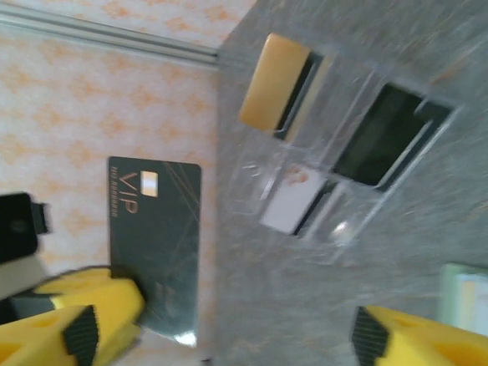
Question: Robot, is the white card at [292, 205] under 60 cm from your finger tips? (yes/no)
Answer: yes

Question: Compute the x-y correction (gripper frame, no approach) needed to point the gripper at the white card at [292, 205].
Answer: 7.1 cm right; 8.5 cm down

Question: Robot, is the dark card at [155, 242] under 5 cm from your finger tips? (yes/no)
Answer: no

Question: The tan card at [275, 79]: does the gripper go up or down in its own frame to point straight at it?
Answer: up

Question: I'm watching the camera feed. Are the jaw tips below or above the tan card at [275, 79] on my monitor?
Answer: below

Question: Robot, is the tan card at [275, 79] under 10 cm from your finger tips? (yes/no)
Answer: no

